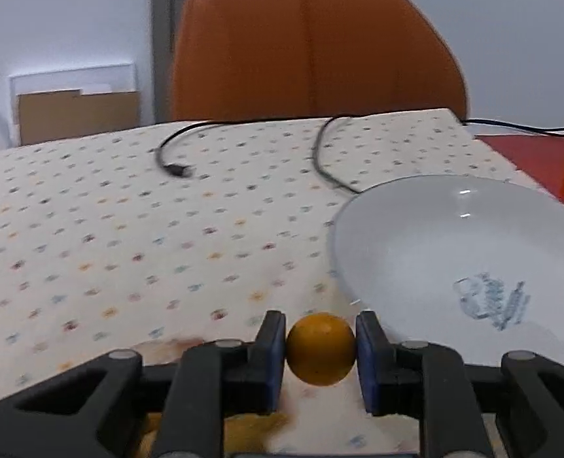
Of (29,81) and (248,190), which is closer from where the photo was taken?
(248,190)

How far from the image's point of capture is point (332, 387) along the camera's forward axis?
22.8 cm

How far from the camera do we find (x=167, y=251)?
320mm

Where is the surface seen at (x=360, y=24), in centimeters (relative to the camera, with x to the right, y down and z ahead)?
(11.3, -30.5, 67.5)

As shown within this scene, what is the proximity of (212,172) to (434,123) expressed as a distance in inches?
11.05

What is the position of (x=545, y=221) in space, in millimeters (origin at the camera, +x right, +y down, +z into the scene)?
(192, -4, 319)

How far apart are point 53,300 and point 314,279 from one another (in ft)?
0.538

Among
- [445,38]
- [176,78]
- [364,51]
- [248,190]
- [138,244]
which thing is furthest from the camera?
[445,38]

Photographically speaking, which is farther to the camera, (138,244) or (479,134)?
(479,134)

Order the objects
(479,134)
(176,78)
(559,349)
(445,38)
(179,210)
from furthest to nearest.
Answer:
(445,38) → (479,134) → (176,78) → (179,210) → (559,349)

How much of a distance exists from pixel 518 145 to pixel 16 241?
53.1cm

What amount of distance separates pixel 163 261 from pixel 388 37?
1.769ft

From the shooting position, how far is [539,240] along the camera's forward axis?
1.036 ft

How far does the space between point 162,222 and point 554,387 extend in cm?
30.5

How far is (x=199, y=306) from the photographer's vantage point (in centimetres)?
27.7

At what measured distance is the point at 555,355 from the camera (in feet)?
0.782

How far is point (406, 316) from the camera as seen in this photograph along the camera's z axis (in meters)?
0.266

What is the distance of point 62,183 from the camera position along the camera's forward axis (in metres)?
0.396

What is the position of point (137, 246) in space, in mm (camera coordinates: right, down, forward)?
(-99, 13, 325)

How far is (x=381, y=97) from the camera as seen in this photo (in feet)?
2.324

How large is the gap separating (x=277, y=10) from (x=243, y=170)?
319 mm

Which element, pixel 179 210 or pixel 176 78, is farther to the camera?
pixel 176 78

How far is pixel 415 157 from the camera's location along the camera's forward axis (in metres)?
0.465
